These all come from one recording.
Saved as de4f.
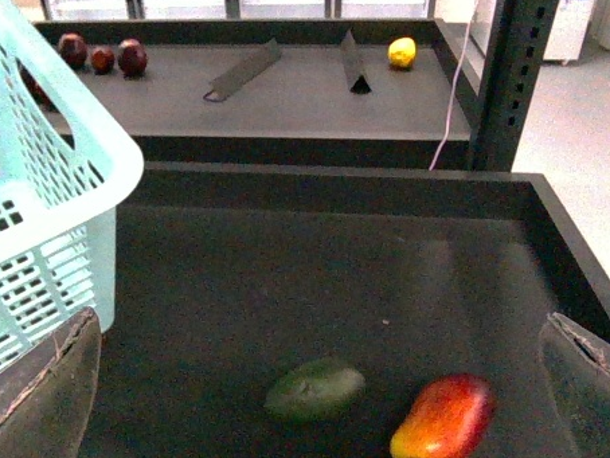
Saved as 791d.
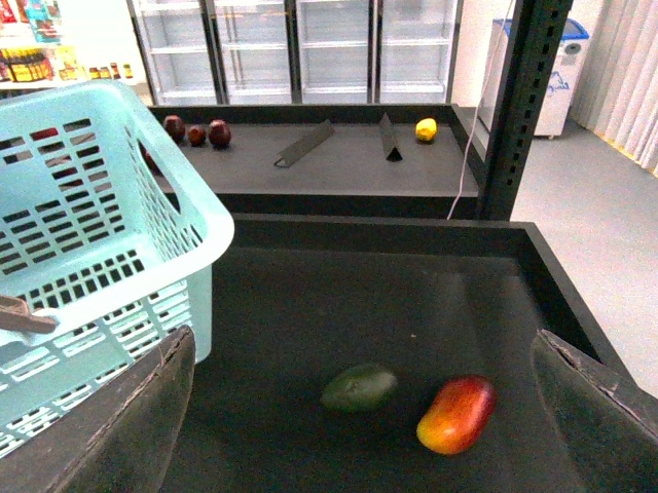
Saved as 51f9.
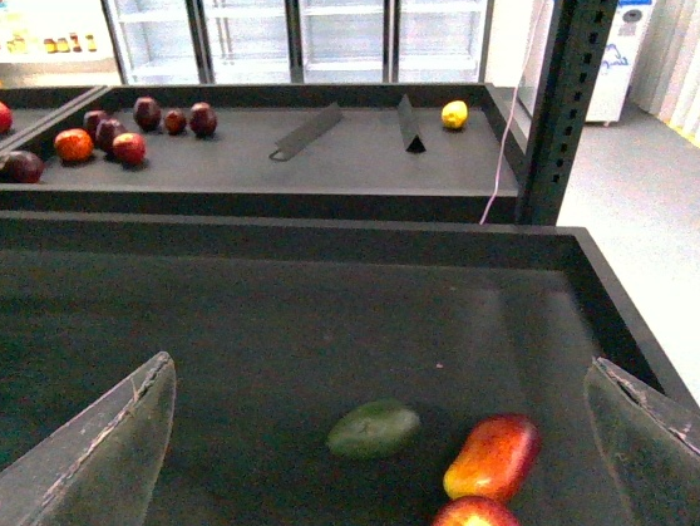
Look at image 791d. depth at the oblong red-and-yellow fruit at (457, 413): 466 millimeters
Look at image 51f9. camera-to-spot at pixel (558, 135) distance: 717 millimeters
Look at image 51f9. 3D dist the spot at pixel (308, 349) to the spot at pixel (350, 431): 173 millimeters
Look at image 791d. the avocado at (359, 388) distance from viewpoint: 503 millimeters
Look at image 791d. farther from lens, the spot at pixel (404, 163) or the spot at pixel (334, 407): the spot at pixel (404, 163)
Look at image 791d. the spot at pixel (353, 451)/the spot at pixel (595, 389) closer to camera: the spot at pixel (595, 389)
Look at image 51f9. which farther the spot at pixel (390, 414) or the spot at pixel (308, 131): the spot at pixel (308, 131)
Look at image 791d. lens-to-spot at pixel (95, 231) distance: 470 millimeters
